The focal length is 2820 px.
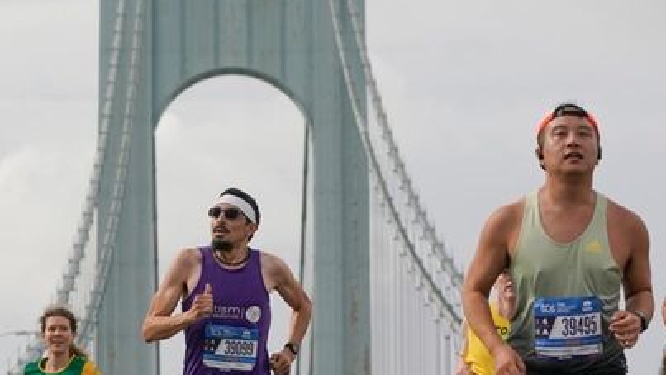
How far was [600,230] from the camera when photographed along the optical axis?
9962mm

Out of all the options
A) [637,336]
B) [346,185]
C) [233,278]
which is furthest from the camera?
[346,185]

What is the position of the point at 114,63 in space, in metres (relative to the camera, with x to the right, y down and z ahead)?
(-5.32, -3.03, 68.62)

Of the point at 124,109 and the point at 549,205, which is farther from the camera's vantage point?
the point at 124,109

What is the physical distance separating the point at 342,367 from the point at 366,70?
24.1 ft

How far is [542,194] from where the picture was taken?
10.1 meters

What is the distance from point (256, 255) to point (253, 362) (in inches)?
21.4

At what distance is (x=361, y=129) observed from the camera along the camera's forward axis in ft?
211

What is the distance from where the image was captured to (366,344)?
2549 inches

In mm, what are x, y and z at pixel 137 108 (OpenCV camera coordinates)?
(-4702, -1915, 67824)

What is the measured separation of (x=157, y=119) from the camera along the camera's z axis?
67.8 m

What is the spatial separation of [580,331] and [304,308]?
4.27 metres

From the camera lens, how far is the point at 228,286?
43.7ft

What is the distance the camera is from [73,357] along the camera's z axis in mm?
16129

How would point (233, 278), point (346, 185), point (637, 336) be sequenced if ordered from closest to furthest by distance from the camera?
point (637, 336) → point (233, 278) → point (346, 185)

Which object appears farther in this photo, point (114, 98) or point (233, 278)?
point (114, 98)

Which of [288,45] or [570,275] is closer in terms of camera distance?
[570,275]

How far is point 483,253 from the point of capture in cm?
1002

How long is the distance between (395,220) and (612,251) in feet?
148

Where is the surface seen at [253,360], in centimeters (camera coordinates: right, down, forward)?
(-38, 82, 1337)

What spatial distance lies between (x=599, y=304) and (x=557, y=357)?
0.77 feet

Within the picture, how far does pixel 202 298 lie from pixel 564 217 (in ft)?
10.9

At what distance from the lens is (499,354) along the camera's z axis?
31.9ft
